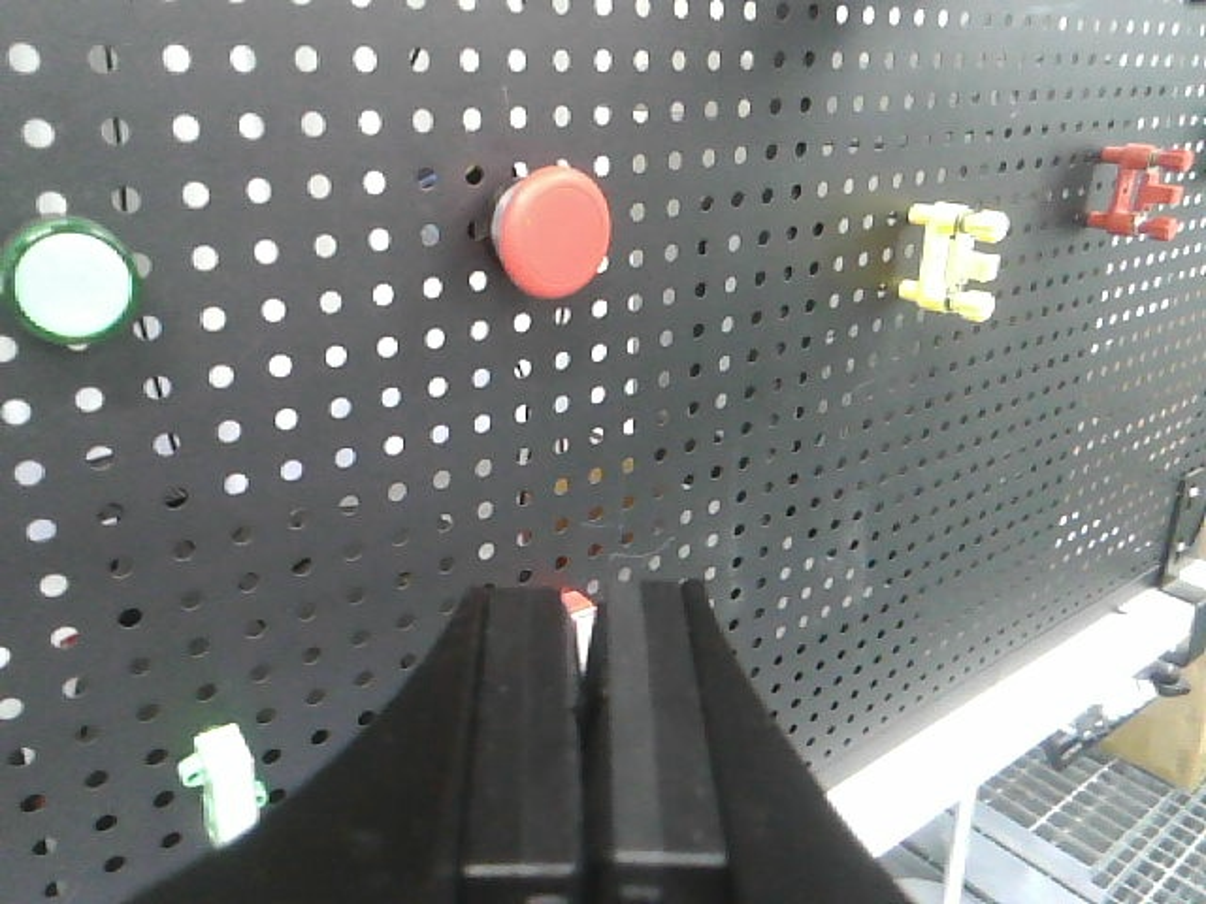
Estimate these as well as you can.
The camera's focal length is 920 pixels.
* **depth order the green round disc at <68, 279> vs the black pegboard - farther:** the black pegboard
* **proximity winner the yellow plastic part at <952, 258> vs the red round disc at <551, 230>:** the red round disc
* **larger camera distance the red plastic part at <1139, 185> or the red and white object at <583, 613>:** the red plastic part
